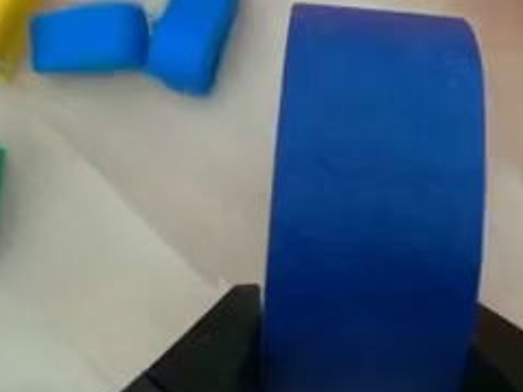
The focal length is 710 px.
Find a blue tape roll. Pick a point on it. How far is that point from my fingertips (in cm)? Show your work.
Where the fingertips would meet: pixel (355, 321), depth ≈ 10.9 cm
Blue tape roll: pixel (379, 213), depth ≈ 8.0 cm
Forward = object depth - fingertip depth = 8.0 - 10.9 = -2.9 cm
Right of the fingertips ≈ 0.0 cm
Down from the fingertips ≈ -1.7 cm
Straight-line distance = √(forward² + right² + down²) = √((-2.9)² + 0.0² + (-1.7)²) = 3.4 cm
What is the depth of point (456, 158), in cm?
8.2
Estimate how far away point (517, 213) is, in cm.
22.2
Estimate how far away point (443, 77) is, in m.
0.09
